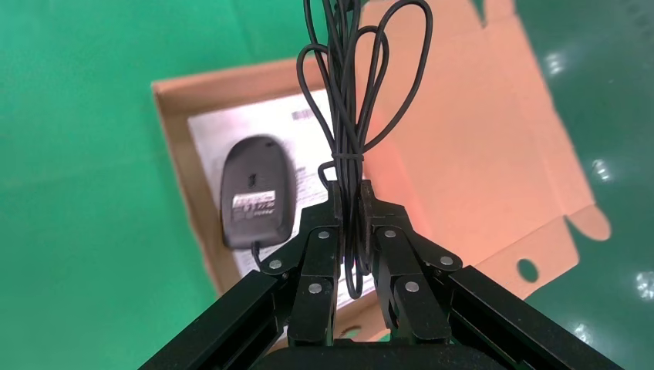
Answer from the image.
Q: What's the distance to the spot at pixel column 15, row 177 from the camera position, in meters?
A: 0.242 meters
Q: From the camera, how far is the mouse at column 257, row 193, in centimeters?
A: 27.0 centimeters
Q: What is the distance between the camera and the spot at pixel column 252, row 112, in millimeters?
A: 327 millimeters
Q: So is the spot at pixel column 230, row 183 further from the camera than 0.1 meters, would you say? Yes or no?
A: yes
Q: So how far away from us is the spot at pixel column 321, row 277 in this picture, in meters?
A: 0.093 meters
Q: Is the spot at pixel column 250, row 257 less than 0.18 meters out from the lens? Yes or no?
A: no
